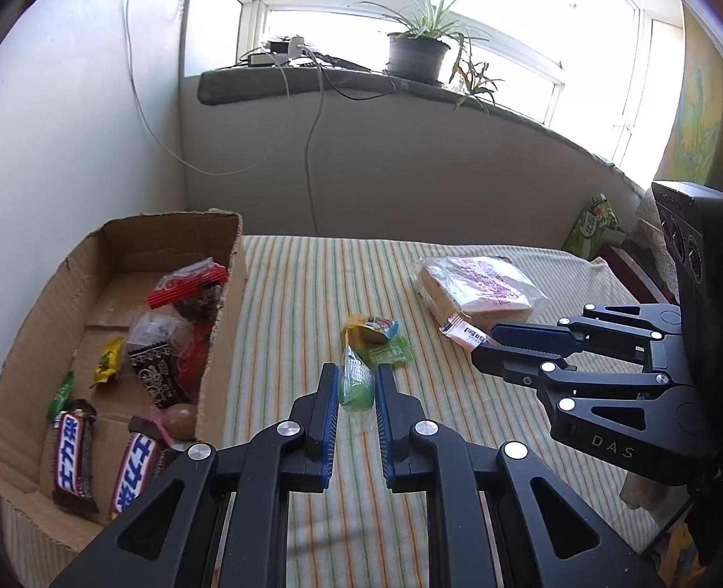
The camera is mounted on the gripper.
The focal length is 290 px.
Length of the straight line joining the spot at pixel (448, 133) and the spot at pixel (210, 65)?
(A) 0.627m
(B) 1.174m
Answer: (A)
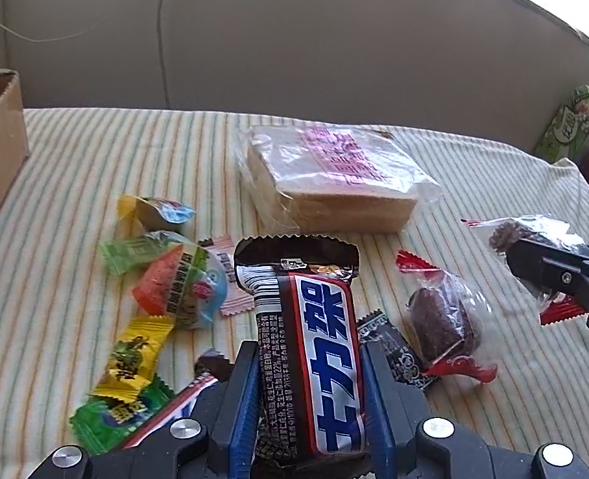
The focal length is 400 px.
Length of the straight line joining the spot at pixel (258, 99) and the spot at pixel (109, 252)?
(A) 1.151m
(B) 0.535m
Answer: (B)
